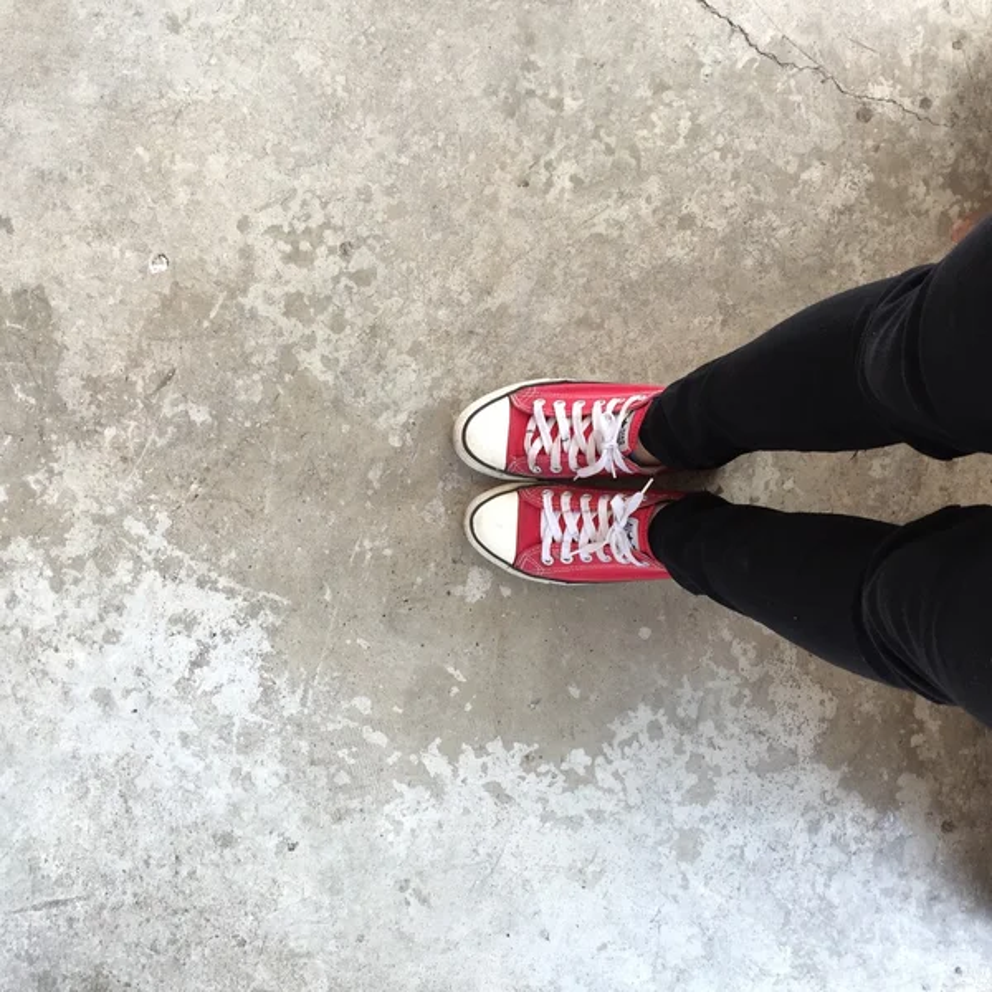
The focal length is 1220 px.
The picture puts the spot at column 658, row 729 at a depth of 1.2m.
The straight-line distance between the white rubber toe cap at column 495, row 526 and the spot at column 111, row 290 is 0.4m.
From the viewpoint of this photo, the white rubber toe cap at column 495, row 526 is 1.2m away.
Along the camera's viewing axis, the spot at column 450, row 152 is 1.2m out.
